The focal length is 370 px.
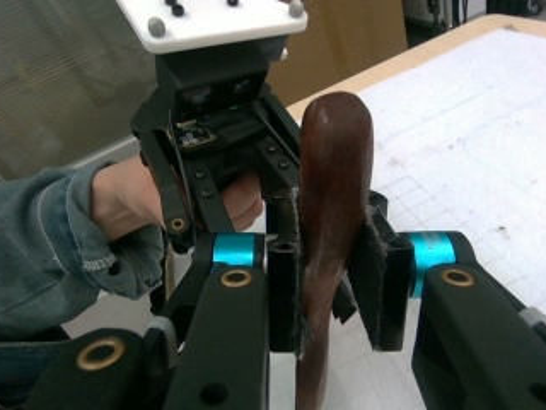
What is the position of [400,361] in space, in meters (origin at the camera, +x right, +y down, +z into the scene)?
(0.077, 0.095, 0.222)

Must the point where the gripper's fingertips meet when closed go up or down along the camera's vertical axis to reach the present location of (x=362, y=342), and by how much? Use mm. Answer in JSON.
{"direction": "down", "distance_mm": 84}

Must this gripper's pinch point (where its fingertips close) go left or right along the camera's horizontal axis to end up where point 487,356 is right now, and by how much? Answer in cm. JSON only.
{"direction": "right", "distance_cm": 1.7}

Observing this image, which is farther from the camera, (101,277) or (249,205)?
(101,277)

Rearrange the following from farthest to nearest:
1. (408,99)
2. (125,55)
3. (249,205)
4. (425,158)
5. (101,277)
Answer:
(125,55) → (408,99) → (425,158) → (101,277) → (249,205)

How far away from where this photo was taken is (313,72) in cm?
183.8

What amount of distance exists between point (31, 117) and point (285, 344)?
273.7 centimetres

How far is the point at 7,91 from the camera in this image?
2196 mm

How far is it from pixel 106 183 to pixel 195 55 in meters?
0.158

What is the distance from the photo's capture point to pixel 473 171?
1.045 feet

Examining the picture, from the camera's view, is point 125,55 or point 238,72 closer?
point 238,72

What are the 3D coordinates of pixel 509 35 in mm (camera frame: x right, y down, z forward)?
(318, -228, 483)

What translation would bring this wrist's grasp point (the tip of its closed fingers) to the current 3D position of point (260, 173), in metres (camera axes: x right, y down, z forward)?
(-0.019, -0.023, 0.086)

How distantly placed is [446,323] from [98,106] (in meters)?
2.704

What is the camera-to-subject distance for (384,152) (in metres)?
0.385

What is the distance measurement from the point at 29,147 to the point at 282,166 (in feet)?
8.963

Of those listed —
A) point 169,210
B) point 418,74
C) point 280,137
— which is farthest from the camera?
point 418,74

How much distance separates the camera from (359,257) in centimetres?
9.3

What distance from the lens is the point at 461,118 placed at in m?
0.381

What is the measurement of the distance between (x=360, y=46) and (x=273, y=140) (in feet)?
6.032

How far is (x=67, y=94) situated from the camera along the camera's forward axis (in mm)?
2323

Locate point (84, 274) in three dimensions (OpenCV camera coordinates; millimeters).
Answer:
(-154, 57, 309)

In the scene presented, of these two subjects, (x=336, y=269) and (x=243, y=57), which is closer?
(x=336, y=269)

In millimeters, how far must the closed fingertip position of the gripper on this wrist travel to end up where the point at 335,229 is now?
26

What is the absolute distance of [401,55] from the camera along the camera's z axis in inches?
22.92

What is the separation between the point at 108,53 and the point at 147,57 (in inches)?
9.04

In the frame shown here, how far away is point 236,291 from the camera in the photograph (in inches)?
2.53
